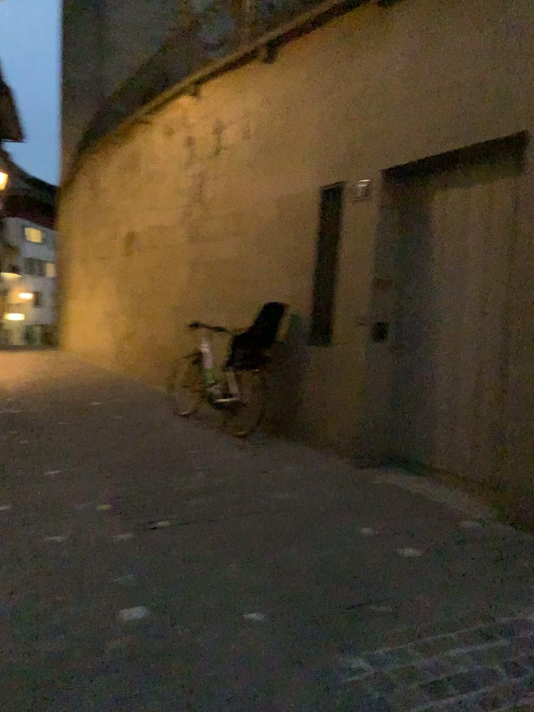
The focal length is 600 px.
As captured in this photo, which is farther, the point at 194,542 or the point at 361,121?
the point at 361,121

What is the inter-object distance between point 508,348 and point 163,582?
256 cm

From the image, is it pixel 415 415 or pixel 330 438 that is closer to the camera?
pixel 415 415

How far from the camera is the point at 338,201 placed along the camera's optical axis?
491 centimetres

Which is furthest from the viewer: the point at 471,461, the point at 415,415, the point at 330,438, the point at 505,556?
the point at 330,438

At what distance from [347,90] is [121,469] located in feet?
11.6

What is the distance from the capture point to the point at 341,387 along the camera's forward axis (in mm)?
4899

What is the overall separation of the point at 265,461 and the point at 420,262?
78.9 inches

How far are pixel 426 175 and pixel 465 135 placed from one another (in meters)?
0.60

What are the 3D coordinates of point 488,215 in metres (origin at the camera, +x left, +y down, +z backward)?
(-1.49, -0.95, -4.02)

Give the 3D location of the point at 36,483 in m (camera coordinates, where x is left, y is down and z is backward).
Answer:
(1.65, 0.91, -4.31)

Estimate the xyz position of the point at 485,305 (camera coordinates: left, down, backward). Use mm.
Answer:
(-1474, -340, -4047)

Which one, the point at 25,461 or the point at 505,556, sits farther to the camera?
the point at 25,461

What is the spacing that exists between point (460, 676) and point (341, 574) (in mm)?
862

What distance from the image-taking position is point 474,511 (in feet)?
12.7

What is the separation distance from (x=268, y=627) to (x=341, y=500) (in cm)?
166

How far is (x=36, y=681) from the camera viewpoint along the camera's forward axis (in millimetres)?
2140

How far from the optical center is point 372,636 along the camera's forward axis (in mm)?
2428

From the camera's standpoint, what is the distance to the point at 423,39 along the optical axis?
13.8ft

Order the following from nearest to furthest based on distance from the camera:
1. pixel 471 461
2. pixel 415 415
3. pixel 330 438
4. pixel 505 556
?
pixel 505 556, pixel 471 461, pixel 415 415, pixel 330 438

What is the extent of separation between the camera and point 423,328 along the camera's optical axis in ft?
14.9

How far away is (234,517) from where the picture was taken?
3736 millimetres

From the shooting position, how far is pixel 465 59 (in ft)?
12.8
